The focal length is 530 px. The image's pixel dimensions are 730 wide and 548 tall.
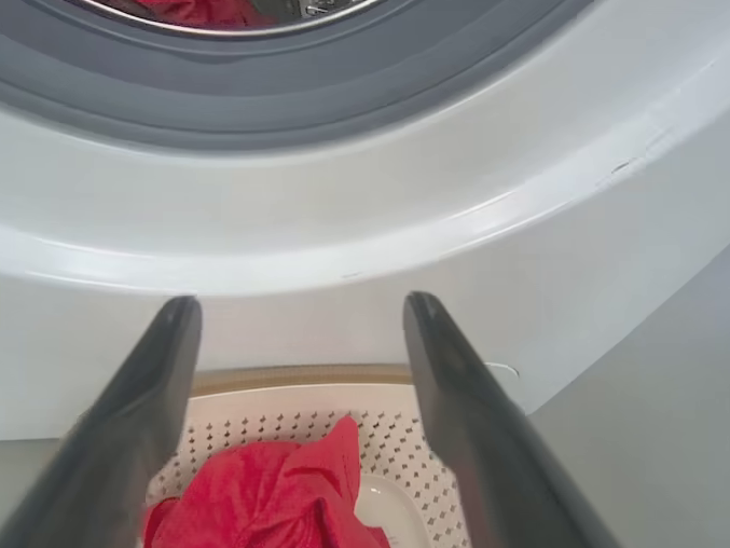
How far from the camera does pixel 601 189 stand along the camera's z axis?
250 mm

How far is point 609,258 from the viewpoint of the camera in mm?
278

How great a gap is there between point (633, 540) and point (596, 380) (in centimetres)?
15.8

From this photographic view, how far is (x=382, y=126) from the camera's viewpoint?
229 mm

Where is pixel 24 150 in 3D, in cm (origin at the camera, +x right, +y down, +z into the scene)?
(-14.7, -5.3, 20.8)

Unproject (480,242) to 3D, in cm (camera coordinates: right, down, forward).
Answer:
(5.7, -1.6, 26.8)

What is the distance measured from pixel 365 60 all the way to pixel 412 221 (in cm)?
8.4

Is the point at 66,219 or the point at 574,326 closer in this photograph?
the point at 66,219

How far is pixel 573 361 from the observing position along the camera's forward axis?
36.9cm

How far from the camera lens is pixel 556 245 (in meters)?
0.272

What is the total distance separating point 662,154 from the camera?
0.237 m

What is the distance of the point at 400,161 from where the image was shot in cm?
24.1

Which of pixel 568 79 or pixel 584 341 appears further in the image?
pixel 584 341

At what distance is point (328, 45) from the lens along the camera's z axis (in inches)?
8.49

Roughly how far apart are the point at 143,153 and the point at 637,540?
511 mm

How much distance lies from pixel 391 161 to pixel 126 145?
0.393 ft

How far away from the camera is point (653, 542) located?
1.604 feet

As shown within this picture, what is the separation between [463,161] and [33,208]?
0.200 meters

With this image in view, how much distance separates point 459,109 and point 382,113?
0.106 ft

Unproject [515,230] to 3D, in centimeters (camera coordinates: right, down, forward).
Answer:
(7.4, -2.1, 26.7)
